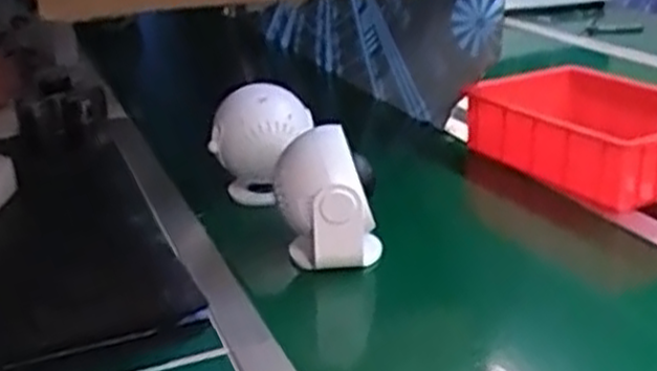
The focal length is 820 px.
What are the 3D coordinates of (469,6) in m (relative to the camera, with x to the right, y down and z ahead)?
(0.174, -0.220, 1.022)

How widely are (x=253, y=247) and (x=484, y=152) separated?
0.318 meters

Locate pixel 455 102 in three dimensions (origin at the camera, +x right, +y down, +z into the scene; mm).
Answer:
(168, -110, 1100)

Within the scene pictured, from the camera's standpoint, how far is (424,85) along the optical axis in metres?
1.178

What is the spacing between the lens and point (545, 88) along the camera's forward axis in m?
1.042

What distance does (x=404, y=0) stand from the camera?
1.143 meters

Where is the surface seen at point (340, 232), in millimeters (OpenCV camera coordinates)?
(10, 42, 748)

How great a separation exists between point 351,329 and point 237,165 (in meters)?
0.231

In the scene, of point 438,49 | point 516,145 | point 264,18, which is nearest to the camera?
point 516,145

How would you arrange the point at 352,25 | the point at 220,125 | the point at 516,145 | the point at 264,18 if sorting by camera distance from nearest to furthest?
the point at 220,125 → the point at 516,145 → the point at 352,25 → the point at 264,18

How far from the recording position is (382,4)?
47.04 inches

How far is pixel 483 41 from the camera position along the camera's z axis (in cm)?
102.8

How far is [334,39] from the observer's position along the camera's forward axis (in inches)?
55.85

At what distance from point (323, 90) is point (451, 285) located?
457mm

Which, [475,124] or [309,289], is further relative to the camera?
[475,124]

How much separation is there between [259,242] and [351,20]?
45.5 centimetres

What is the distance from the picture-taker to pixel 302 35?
1613mm

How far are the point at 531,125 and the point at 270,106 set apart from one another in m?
0.311

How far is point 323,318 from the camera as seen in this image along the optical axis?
0.779 meters

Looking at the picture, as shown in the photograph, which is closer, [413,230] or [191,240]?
[191,240]

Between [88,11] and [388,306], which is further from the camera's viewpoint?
[388,306]

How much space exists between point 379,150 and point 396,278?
0.228m

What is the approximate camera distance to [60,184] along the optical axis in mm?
874
